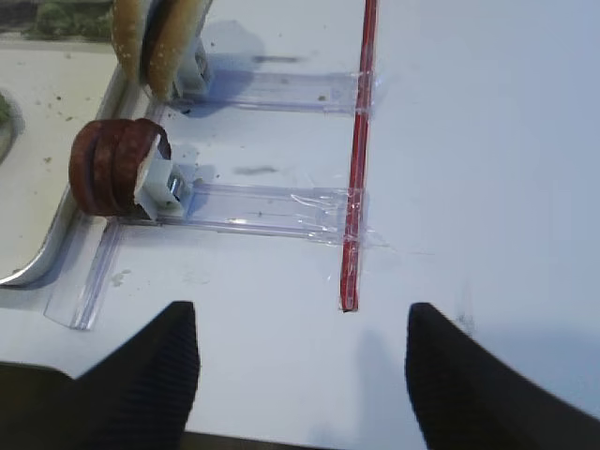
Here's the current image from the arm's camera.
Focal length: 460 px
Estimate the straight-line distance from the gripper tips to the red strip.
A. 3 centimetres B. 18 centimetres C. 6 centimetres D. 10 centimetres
B

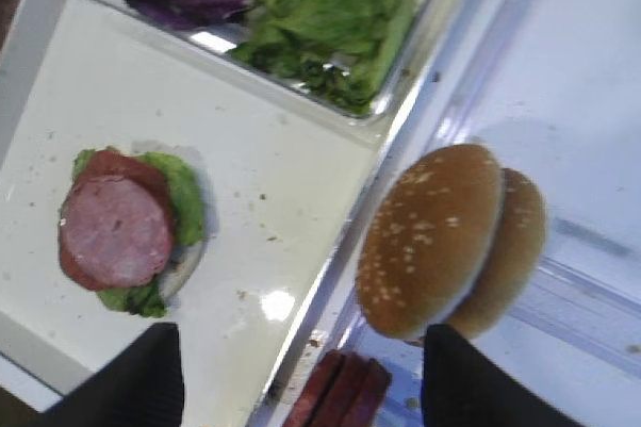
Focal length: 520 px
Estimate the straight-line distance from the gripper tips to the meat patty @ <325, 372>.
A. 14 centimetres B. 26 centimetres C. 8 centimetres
A

